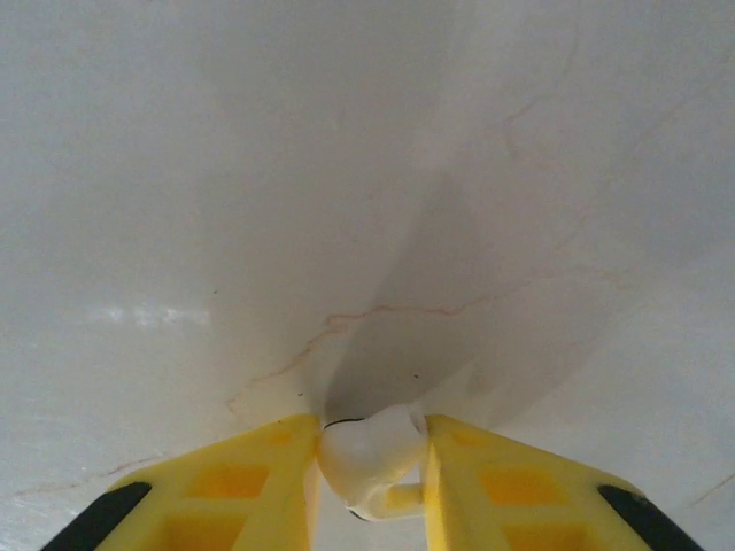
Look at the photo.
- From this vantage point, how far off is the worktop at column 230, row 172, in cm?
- 7.0 cm from the camera.
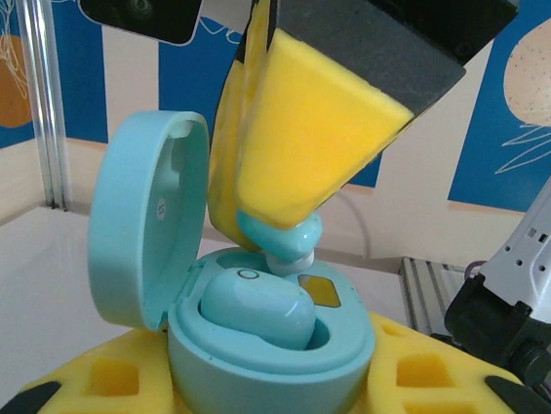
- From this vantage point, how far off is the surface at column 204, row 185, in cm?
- 9.9 cm from the camera.
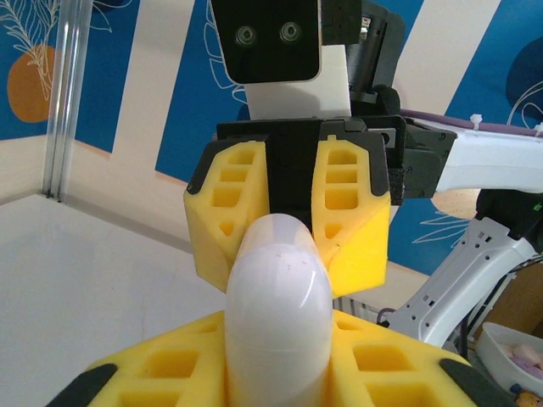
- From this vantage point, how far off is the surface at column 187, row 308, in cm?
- 58.2 cm from the camera.
